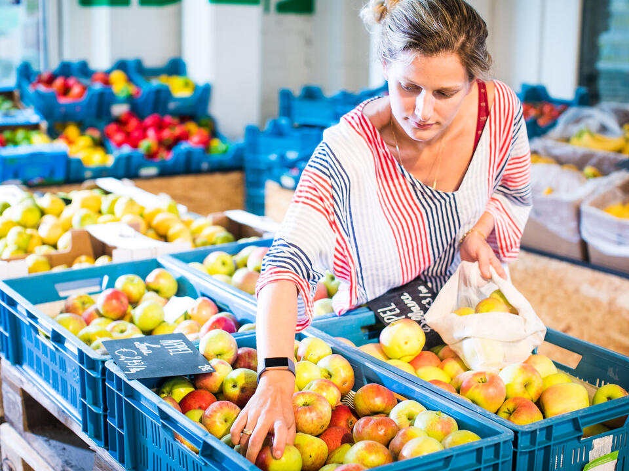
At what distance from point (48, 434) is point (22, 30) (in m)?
4.72

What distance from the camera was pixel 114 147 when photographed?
202 inches

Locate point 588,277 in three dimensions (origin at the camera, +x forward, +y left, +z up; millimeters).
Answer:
(3379, -1245, -189)

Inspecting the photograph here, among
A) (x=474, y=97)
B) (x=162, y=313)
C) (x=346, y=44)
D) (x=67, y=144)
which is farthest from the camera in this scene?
(x=346, y=44)

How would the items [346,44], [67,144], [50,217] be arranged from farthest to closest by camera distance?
[346,44]
[67,144]
[50,217]

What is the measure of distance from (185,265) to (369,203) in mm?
853

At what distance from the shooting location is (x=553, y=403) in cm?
156

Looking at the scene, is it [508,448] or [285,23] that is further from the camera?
[285,23]

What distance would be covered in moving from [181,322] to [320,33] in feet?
17.0

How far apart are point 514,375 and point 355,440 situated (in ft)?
1.30

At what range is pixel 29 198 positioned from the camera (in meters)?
3.09

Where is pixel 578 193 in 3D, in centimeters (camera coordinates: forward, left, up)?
(360, -128, 20)

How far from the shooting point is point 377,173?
181 cm

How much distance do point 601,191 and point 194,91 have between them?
10.7ft

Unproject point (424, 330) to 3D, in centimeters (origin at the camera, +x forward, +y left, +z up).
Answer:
(196, -29, -25)

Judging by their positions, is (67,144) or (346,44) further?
(346,44)

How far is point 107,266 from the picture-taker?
7.91 feet

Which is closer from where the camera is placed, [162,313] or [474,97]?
[474,97]

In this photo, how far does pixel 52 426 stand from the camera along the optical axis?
86.8 inches

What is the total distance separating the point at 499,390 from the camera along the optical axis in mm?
1549

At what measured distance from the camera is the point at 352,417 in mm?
1551

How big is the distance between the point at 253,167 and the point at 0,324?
3261mm

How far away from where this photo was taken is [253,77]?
6.03 meters
